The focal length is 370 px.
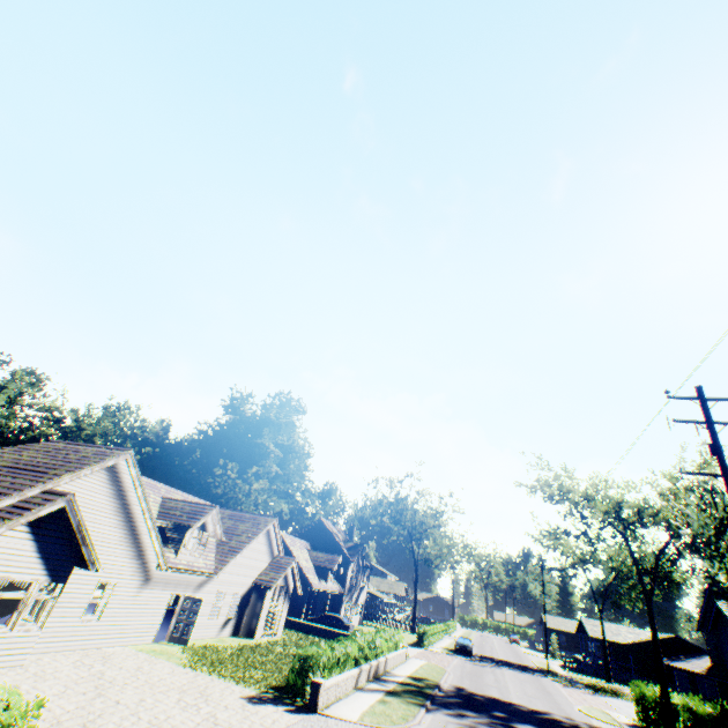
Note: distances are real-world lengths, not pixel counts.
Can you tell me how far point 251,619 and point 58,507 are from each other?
18.6m

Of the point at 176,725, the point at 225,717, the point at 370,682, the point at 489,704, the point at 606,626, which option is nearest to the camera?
the point at 176,725

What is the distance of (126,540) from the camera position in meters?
17.6

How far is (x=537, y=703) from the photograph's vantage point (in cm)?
2467

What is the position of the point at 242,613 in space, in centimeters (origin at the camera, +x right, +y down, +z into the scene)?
(-857, 1758, 2596)

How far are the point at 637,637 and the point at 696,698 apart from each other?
124ft

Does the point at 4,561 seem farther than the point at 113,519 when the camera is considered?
No

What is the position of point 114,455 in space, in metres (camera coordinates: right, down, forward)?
(-11.16, 4.17, 16.56)

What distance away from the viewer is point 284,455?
78.6 meters

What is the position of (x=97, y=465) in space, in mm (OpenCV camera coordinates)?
(-11338, 4357, 15729)

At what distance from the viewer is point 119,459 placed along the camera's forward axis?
659 inches

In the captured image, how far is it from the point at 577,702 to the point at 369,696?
70.2 ft

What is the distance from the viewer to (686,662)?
3784 centimetres

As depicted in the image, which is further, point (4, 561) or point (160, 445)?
point (160, 445)

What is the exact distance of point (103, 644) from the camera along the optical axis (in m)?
16.6

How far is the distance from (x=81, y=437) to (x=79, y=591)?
62276mm

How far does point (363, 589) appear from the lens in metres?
51.6

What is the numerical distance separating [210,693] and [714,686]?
45317mm

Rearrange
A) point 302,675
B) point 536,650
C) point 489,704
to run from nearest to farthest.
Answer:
point 302,675 → point 489,704 → point 536,650

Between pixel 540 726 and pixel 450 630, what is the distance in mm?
55672

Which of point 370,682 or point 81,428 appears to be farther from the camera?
point 81,428

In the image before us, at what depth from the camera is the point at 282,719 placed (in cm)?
1296

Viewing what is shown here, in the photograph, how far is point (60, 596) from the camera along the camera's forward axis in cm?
1487
